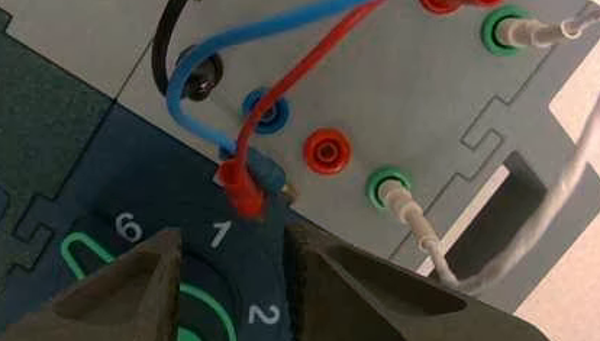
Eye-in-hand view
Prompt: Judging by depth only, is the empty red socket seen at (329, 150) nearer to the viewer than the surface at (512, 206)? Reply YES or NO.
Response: YES

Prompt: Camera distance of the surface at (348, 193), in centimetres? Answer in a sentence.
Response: Measured from the camera, the surface at (348, 193) is 19.5 cm away.

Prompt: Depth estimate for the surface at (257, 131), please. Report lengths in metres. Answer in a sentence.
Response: The surface at (257, 131) lies at roughly 0.182 m from the camera.

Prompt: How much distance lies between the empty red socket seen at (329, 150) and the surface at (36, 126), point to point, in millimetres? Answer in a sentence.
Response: The segment joining the empty red socket seen at (329, 150) and the surface at (36, 126) has a length of 88 mm.

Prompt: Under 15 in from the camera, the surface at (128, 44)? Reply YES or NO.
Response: YES

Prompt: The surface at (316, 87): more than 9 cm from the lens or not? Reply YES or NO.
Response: YES

